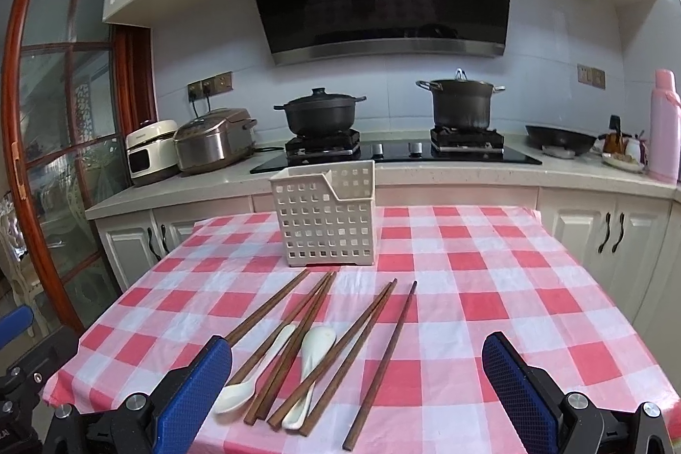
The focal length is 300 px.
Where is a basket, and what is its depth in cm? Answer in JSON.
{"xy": [327, 225], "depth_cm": 44.2}
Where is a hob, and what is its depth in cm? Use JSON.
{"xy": [395, 154], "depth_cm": 79.5}
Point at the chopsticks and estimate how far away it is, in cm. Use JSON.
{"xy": [294, 352], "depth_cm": 30.7}
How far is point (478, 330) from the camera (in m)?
0.317
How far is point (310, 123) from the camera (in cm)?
85.5
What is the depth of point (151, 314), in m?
0.386
